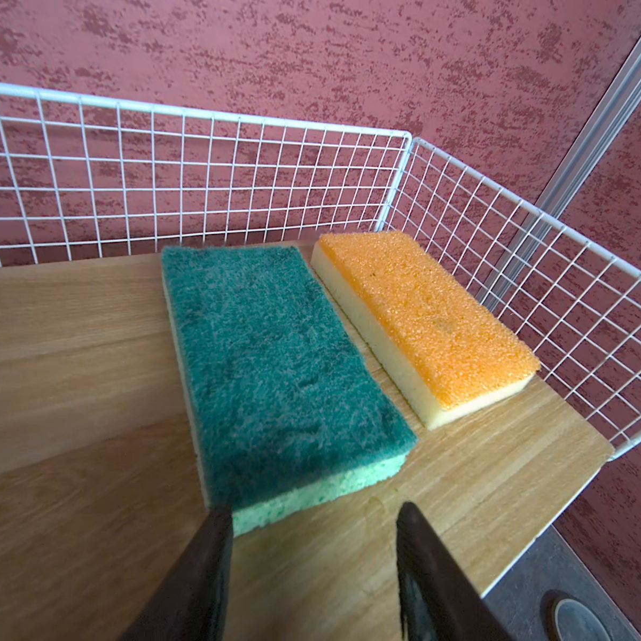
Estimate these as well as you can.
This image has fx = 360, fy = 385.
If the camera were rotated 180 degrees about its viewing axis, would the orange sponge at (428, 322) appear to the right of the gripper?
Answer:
no
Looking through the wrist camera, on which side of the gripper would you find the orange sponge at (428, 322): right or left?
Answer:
right
